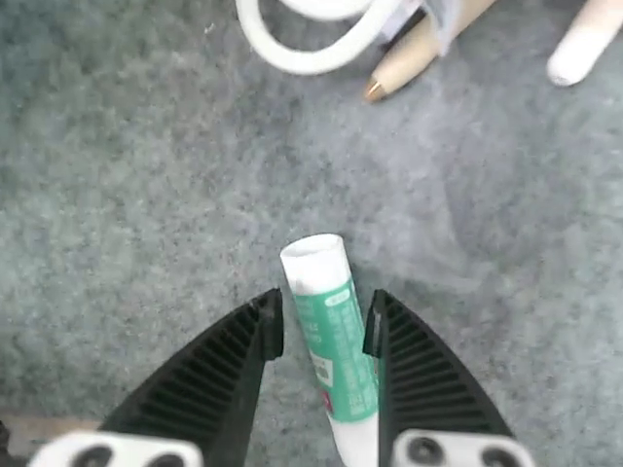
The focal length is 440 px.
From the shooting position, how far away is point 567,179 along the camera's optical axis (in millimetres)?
145

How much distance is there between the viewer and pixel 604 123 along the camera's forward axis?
0.463 ft

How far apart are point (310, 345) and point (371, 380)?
0.073 feet

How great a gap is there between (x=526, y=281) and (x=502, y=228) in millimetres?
22

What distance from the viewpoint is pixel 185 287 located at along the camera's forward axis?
0.476 ft

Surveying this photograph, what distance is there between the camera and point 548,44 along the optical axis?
13.3cm

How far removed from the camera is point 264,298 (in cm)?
13.1

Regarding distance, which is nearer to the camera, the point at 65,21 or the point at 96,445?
the point at 96,445

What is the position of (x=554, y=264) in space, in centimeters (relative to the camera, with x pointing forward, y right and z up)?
(15.3, 8.2, -1.0)

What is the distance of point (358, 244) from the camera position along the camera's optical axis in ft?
0.48

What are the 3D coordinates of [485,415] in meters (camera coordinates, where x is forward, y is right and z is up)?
(0.085, 0.032, -0.035)

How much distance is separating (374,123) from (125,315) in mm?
103

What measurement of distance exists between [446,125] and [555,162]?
0.04 m

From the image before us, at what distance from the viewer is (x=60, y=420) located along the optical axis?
0.15 m

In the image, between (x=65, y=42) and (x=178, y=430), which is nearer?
(x=178, y=430)

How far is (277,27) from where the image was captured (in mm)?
126

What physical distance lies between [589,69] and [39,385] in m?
0.21

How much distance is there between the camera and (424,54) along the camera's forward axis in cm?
12.8

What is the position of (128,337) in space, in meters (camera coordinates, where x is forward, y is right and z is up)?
(0.149, -0.064, -0.035)

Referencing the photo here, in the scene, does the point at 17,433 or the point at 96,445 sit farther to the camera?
the point at 17,433

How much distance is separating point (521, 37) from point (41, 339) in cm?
18.0
